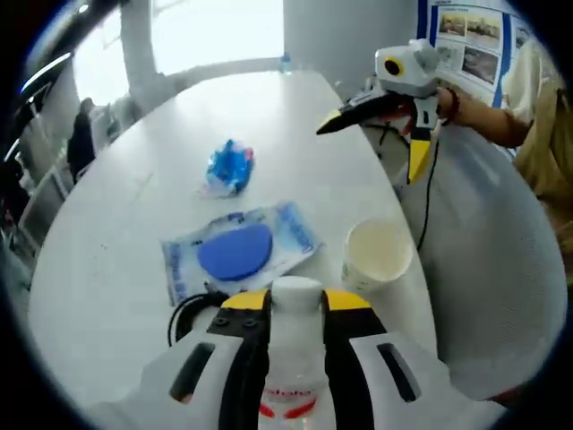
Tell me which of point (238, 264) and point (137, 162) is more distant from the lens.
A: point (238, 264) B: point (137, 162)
B
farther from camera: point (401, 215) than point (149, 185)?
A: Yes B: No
B
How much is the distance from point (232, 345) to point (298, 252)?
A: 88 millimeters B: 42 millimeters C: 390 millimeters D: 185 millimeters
D
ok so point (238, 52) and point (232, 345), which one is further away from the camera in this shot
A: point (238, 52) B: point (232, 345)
A
